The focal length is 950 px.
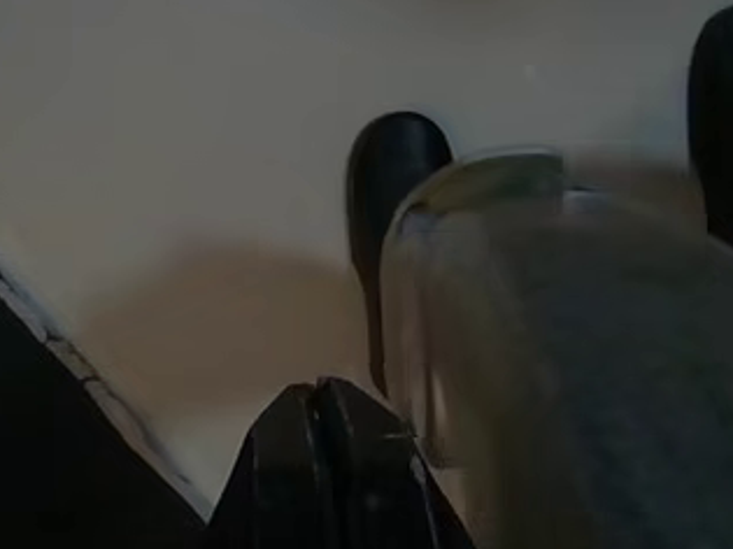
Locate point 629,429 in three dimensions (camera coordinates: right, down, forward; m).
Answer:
(0.033, 0.020, 0.123)

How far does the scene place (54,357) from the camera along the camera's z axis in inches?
22.61

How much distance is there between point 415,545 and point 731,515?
5.1 centimetres

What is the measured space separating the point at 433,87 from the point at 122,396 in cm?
27.3

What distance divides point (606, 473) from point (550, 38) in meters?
0.511

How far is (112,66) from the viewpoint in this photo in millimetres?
567

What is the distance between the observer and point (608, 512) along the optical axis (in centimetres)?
11.1

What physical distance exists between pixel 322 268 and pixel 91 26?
203 mm

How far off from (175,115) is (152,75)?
0.027 metres

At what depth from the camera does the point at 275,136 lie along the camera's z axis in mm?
585

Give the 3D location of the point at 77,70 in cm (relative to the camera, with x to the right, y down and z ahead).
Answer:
(-17.5, -12.3, 56.4)

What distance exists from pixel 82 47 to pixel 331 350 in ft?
0.794

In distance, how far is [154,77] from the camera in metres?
0.571

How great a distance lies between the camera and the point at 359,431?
0.284 feet

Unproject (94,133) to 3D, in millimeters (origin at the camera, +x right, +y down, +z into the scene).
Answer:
(-167, -86, 570)

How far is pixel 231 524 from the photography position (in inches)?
3.16

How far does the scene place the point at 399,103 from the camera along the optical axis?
0.590m

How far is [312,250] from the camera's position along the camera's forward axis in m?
0.599
